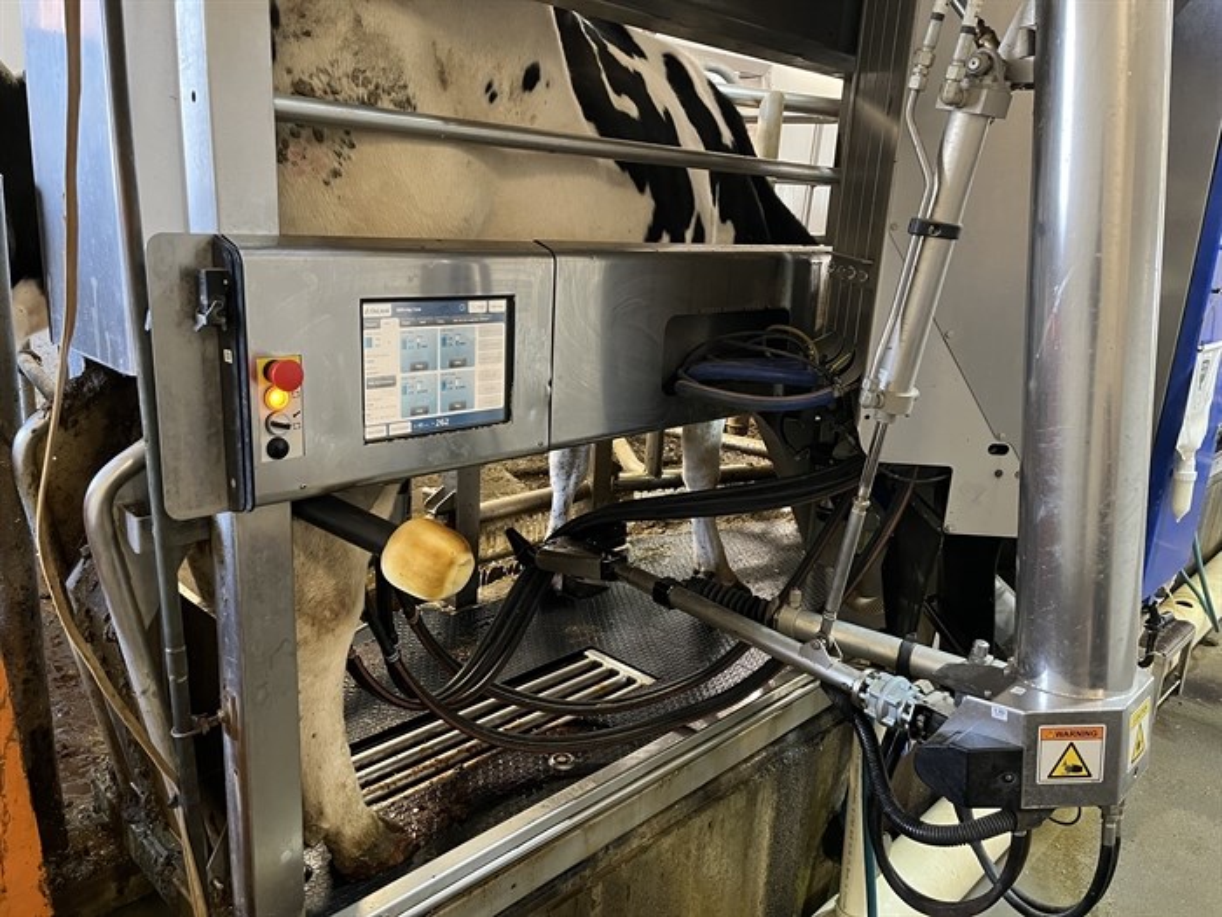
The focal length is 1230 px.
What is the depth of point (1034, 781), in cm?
236.4
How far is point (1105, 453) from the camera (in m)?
2.28
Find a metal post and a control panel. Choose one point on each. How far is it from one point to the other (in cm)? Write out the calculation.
Metal post: pixel (259, 710), depth: about 261.8 cm
Control panel: pixel (430, 355), depth: about 260.6 cm
Offset across the image: about 83.6 cm
Depth offset = 261.8 - 260.6 = 1.2 cm
Distance = sqrt(offset across the image^2 + depth offset^2) = sqrt(83.6^2 + 1.2^2) = 83.6 cm
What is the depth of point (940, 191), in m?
2.45
